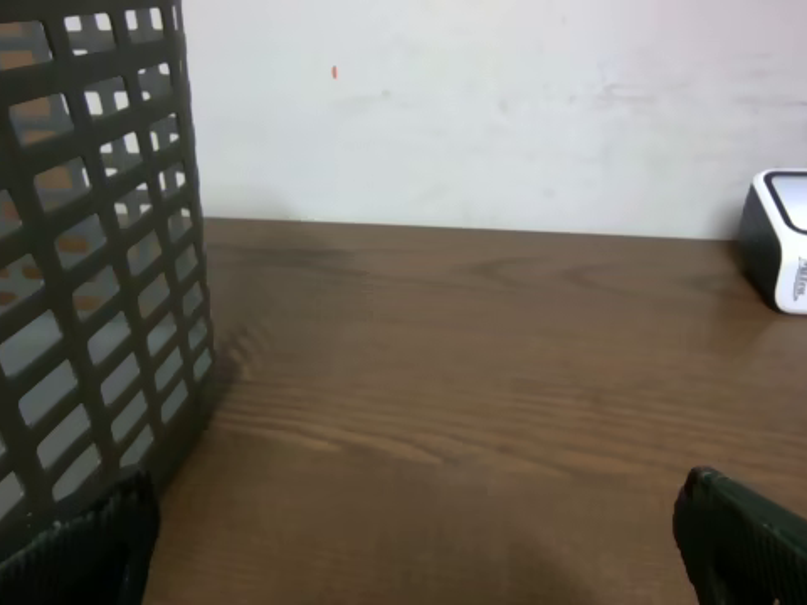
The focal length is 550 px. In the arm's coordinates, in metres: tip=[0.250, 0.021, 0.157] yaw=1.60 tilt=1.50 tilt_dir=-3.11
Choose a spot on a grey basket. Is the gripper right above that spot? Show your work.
Grey basket: pixel (44, 353)
Going straight down, the gripper lands: below the picture
Offset right in the picture: about -0.131 m
Offset up in the picture: about 0.093 m
Picture right, in the arm's axes = (cos(yaw), sin(yaw)) = (cos(1.60), sin(1.60)) = (-0.029, 1.000)
Picture up, in the arm's axes = (-sin(yaw), cos(yaw)) = (-1.000, -0.029)
Move = offset right * picture right + offset up * picture up = -0.131 * (-0.029, 1.000) + 0.093 * (-1.000, -0.029) = (-0.089, -0.134) m
New position = tip + move = (0.250, 0.021) + (-0.089, -0.134) = (0.161, -0.113) m
Length of the move = sqrt((-0.089)^2 + (-0.134)^2) = 0.161 m
Lined up (within 0.02 m)? 0.161 >= 0.02, so no
